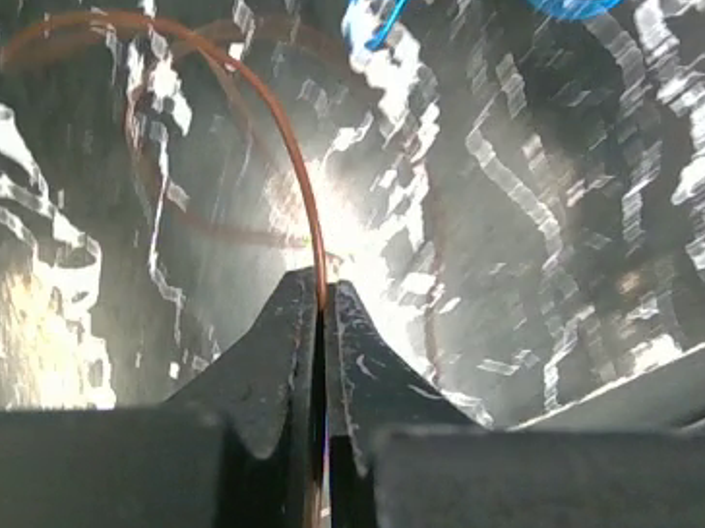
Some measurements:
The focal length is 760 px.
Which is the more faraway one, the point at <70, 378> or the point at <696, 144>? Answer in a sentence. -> Between the point at <70, 378> and the point at <696, 144>, the more distant from the lens is the point at <696, 144>.
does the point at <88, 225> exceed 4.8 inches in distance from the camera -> Yes.
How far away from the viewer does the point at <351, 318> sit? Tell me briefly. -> The camera depth at the point at <351, 318> is 4.7 inches.
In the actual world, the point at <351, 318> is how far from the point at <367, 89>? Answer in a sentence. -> As the crow flies, the point at <351, 318> to the point at <367, 89> is 8.5 inches.
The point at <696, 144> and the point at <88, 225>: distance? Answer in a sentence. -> The Euclidean distance from the point at <696, 144> to the point at <88, 225> measures 10.8 inches.
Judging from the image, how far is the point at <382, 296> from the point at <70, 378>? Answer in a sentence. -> The distance from the point at <382, 296> to the point at <70, 378> is 5.2 inches.
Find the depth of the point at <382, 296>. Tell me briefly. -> The point at <382, 296> sits 12.8 inches from the camera.
